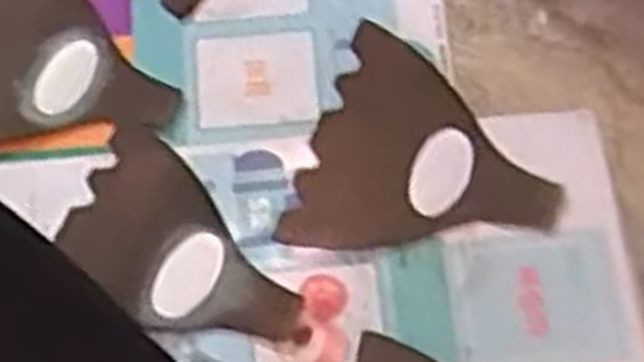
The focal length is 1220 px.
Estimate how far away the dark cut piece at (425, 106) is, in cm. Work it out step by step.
Edges: (279, 216), (559, 216)
True size ≈ 14.7 cm
Size in pixels = 559 − 279 = 280 px
Depth = focal length × true size / size in pixels = 1220 × 14.7 / 280 = 64.0 cm
